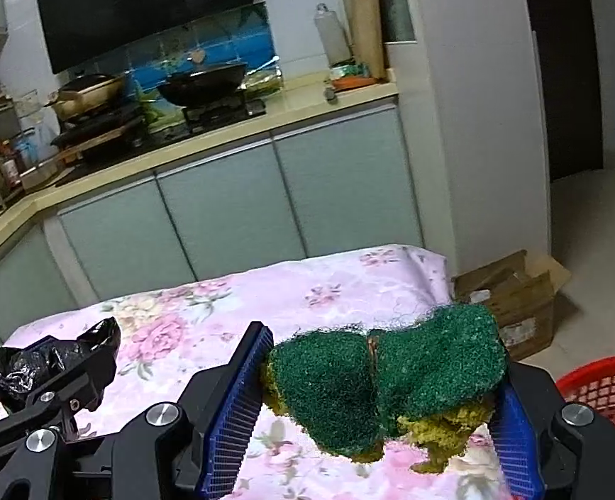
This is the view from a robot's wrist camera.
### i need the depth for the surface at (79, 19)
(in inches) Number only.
53.0

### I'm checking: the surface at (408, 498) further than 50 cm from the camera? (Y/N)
N

